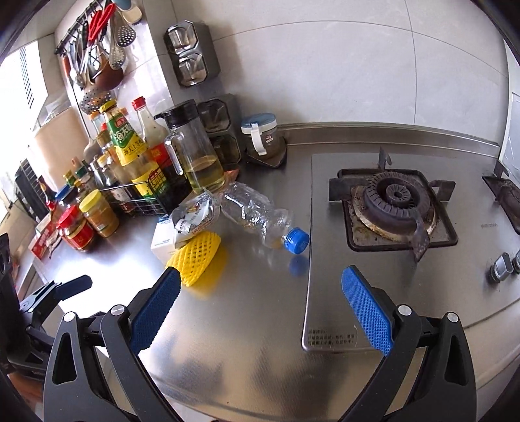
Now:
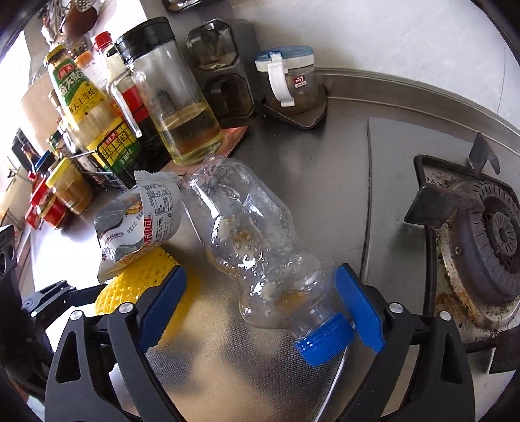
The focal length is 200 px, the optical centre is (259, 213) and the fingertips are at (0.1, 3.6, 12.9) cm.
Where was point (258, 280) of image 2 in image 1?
[264, 221]
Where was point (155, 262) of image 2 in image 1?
[208, 235]
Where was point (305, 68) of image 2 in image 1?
[272, 129]
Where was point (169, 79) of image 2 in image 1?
[196, 140]
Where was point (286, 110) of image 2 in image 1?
[262, 157]
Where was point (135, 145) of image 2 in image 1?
[167, 182]
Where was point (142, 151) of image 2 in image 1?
[170, 186]
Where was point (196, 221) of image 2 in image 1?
[229, 210]
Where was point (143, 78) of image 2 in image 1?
[181, 138]
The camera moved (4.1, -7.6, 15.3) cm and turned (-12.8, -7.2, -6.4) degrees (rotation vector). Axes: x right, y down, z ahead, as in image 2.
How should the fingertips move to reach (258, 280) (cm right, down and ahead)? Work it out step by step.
Same point in image 1: (264, 221)
Lens distortion: small
With the camera's turn undone = (264, 221) rotated by (12.8, 7.2, 6.4) degrees = (291, 178)
Shift in y = 178 - 280 = -102 px
Pixels from centre = 178 - 213 = -35 px
Depth = (focal length * move down - pixels from centre * move ahead) / shift = (200 * (-7.6) - (-35) * 15.3) / (-102) = (-1520 - (-535.5)) / (-102) = -984.5 / (-102) = 9.7 cm
Right of the camera ≈ 0.0 cm
Down from the camera ≈ 3.4 cm
From the fingertips = (right, down, depth) - fingertips = (0.0, 3.4, 9.7) - (0.1, 3.6, 12.9) = (-0.1, -0.2, -3.2) cm
If I closed now, would that point be between the fingertips? maybe
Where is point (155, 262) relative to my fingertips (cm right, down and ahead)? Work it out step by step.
Same point in image 1: (208, 235)
Lens distortion: too large to triangulate
Depth ≈ 13.5 cm
Right of the camera ≈ -7.9 cm
Down from the camera ≈ 3.8 cm
From the fingertips = (right, down, depth) - fingertips = (-7.9, 3.8, 13.5) - (0.1, 3.6, 12.9) = (-8.0, 0.2, 0.6) cm
If I closed now, would that point be between the fingertips? no
